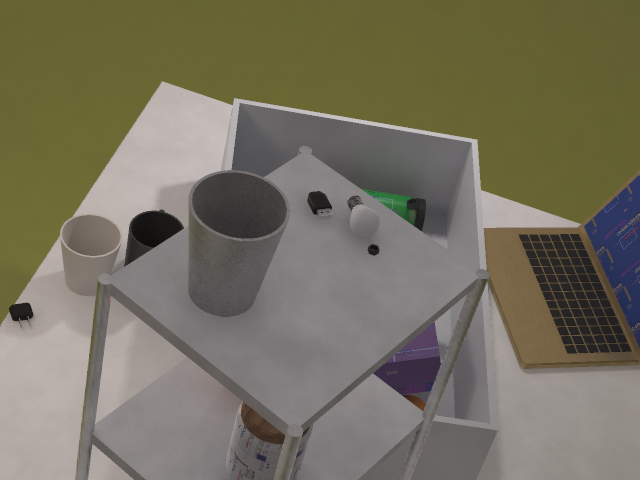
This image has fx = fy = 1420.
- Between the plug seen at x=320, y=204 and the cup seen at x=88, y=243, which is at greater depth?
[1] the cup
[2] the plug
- 1
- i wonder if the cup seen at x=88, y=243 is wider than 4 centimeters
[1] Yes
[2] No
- 1
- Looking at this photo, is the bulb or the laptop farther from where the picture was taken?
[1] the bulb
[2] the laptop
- 2
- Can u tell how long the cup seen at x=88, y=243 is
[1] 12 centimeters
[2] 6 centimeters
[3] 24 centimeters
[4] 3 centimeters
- 1
